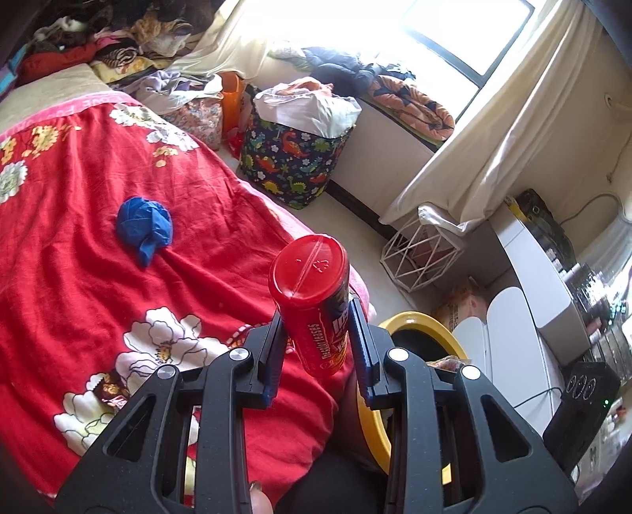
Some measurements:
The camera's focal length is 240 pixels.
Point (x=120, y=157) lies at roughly 26.5 centimeters from the camera.
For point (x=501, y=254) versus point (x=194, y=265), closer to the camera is point (x=194, y=265).
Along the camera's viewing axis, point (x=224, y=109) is 122.5 centimeters out.
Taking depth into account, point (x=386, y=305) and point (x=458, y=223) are 57.7 centimeters apart.
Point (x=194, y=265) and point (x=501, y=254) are 159.5 centimeters apart.
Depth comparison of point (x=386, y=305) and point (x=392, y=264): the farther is point (x=392, y=264).
